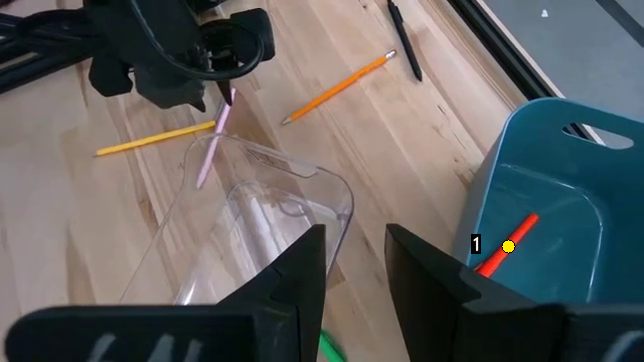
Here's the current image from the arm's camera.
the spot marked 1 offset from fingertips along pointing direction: 23 cm
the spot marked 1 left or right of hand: right
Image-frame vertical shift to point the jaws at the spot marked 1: down
